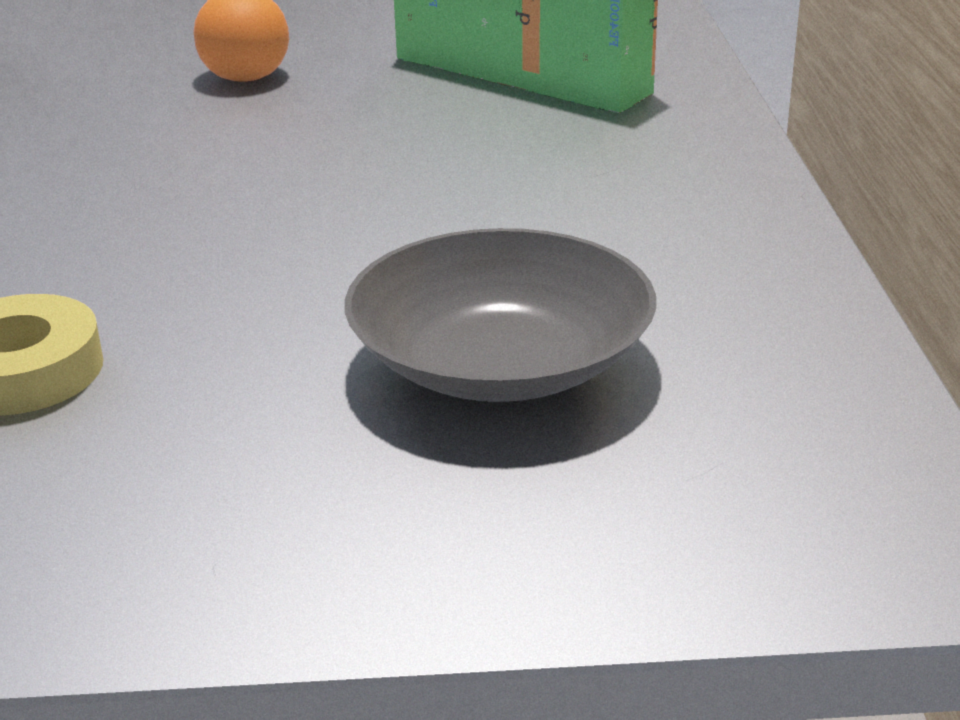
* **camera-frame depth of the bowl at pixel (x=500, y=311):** 64 centimetres
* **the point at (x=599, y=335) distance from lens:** 61 centimetres
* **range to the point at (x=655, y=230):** 72 centimetres
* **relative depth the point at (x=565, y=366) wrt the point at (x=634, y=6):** -23 centimetres
